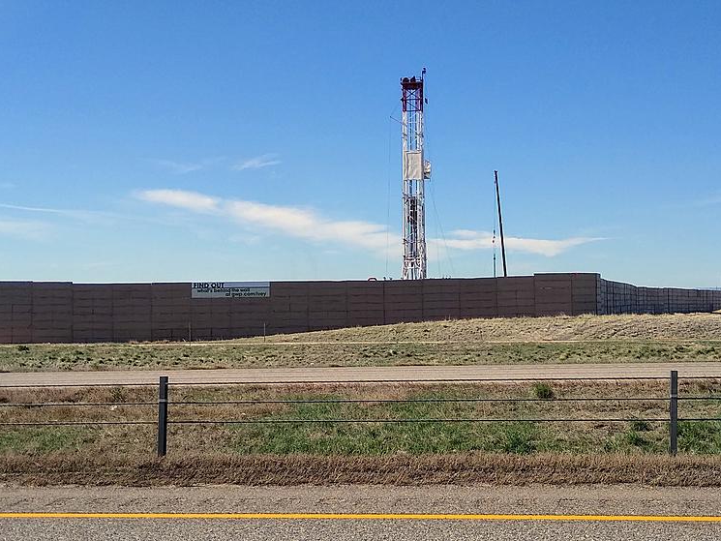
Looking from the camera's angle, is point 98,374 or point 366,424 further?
point 98,374

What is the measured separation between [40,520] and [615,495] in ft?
18.3

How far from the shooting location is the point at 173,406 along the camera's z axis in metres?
17.3

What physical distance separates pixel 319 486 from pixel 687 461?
419 centimetres

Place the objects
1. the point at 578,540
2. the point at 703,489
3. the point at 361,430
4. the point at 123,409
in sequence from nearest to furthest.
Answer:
the point at 578,540 < the point at 703,489 < the point at 361,430 < the point at 123,409

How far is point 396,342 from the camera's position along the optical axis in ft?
160

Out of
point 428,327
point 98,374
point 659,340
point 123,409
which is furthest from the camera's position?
point 428,327

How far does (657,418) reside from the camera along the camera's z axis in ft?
50.0

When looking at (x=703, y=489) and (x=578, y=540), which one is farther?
(x=703, y=489)

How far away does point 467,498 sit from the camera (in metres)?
8.79

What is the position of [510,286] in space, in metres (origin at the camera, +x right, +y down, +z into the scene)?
(10.81, 1.19, 63.15)

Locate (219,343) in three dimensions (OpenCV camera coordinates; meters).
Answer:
(-8.32, 4.28, 51.28)

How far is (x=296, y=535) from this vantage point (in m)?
7.49

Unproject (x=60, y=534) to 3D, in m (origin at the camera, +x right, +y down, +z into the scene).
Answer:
(-2.60, 2.29, 7.53)

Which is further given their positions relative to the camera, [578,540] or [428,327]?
[428,327]

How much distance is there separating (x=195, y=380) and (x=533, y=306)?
1647 inches

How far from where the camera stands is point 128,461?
1037 centimetres

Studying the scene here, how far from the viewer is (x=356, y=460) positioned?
33.5 feet

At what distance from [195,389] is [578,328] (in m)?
34.0

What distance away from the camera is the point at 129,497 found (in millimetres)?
8924

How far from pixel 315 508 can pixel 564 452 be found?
4.43 m

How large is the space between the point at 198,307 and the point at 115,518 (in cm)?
5539

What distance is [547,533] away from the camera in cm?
746
